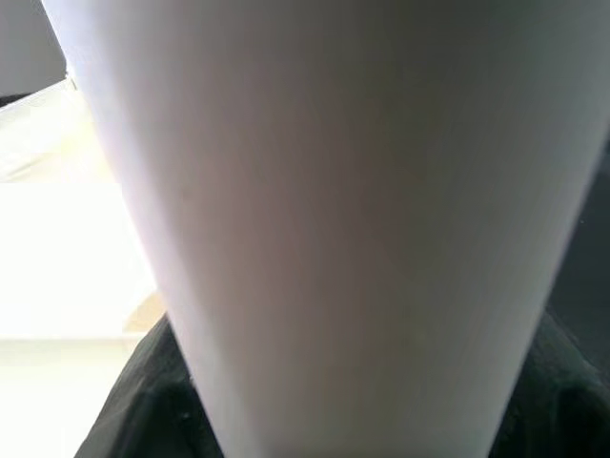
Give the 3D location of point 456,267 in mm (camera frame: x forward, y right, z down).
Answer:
(50, 20, 5)

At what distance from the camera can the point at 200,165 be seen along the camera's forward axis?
46 mm

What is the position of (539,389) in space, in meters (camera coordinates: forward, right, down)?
(0.060, 0.037, 0.026)

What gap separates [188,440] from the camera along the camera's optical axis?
0.063 meters

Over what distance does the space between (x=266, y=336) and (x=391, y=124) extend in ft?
0.111

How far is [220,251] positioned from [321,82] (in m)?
0.025

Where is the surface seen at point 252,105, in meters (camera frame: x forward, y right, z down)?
(0.042, -0.006, -0.013)

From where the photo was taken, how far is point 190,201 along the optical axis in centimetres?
4.9

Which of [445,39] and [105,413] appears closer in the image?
[445,39]

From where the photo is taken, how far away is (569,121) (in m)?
0.044

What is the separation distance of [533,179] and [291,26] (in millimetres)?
34

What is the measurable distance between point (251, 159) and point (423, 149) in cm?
2.0

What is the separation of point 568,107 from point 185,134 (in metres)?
0.044

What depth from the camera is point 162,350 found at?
0.063 metres

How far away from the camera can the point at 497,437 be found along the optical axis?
0.211ft

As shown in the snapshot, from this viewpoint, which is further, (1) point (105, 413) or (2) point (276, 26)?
(1) point (105, 413)

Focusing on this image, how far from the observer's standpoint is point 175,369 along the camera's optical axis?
0.201 feet

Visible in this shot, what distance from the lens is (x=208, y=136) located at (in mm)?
44

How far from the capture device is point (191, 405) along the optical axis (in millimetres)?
62
